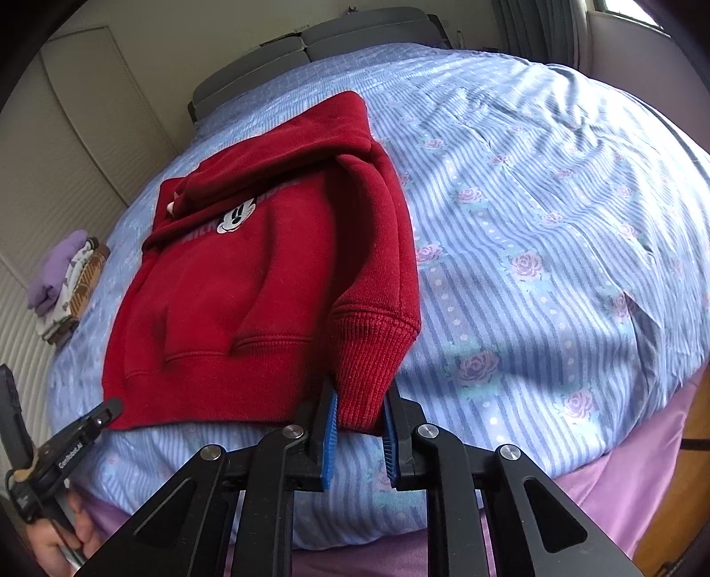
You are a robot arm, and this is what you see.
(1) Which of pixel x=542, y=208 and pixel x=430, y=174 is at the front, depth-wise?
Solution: pixel x=542, y=208
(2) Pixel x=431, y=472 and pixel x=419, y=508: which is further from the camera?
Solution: pixel x=419, y=508
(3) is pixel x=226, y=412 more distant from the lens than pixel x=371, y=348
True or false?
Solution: true
